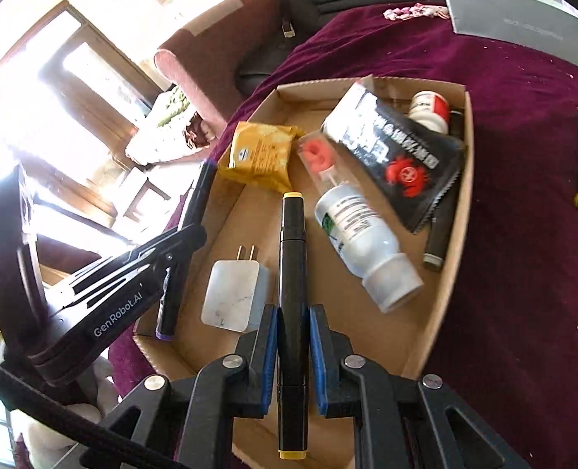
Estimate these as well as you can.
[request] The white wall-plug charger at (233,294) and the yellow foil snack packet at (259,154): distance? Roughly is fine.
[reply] 11 cm
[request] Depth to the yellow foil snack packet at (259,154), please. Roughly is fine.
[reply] 20 cm
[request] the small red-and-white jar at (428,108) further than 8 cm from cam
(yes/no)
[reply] yes
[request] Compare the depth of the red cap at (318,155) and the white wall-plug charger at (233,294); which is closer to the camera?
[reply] the white wall-plug charger
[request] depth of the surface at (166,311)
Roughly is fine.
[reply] 16 cm
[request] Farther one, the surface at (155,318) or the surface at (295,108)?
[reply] the surface at (295,108)
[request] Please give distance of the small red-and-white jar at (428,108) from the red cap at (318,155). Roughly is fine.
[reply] 10 cm
